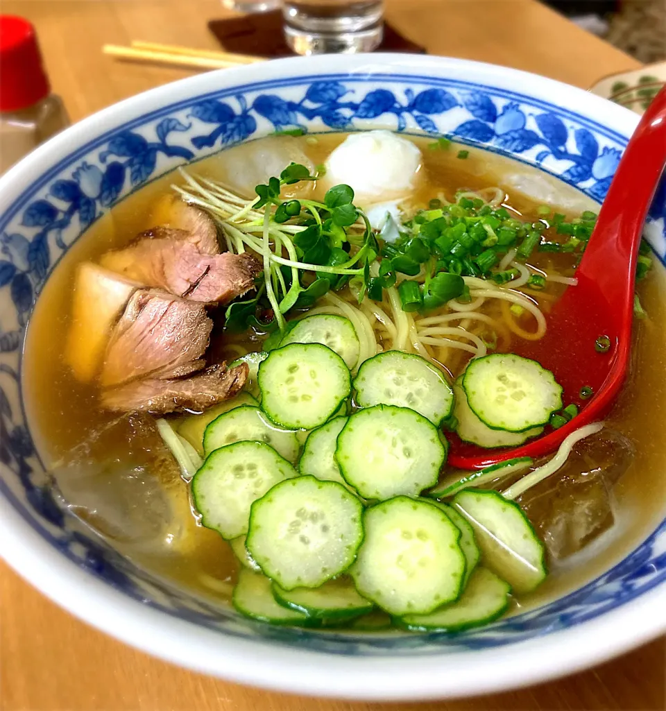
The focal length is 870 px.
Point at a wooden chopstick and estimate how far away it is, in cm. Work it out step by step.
Location: (173, 57)
Edge pixels: (102, 50), (262, 60)
Size in the image = √((262 - 102)² + (60 - 50)²) = 160 px
Real size ≈ 7.8 cm
Distance = focal length × real size / size in the image = 870 × 7.8 / 160 = 42.4 cm
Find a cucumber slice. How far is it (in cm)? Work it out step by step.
Location: (409, 558)
Edge pixels: (397, 496), (419, 613)
Size in the image = √((419 - 397)² + (613 - 496)²) = 119 px
Real size ≈ 3.0 cm
Distance = focal length × real size / size in the image = 870 × 3.0 / 119 = 21.9 cm
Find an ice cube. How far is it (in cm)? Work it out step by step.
Location: (578, 494)
Edge pixels: (546, 546), (619, 433)
Size in the image = √((619 - 546)² + (546 - 433)²) = 135 px
Real size ≈ 3.9 cm
Distance = focal length × real size / size in the image = 870 × 3.9 / 135 = 25.1 cm
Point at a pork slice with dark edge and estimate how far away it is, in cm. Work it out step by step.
Location: (184, 266)
Edge pixels: (103, 255), (254, 281)
Size in the image = √((254 - 103)² + (281 - 255)²) = 153 px
Real size ≈ 5.2 cm
Distance = focal length × real size / size in the image = 870 × 5.2 / 153 = 29.6 cm
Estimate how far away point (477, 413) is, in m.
0.257
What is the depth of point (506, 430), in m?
0.255
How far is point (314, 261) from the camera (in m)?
0.291
